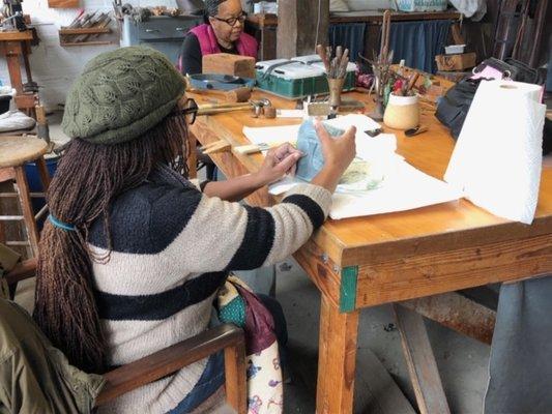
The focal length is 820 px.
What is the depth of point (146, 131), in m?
1.555
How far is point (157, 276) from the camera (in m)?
1.561
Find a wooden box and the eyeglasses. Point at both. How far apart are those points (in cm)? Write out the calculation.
Wooden box: pixel (229, 64), depth ≈ 283.9 cm
Eyeglasses: pixel (233, 20), depth ≈ 353.8 cm
Difference across the image ≈ 31.3 cm
Depth difference = 353.8 − 283.9 = 69.9 cm
Straight-line distance = √(difference across the image² + depth difference²) = √(31.3² + 69.9²) = 76.6 cm
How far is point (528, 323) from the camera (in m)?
1.792
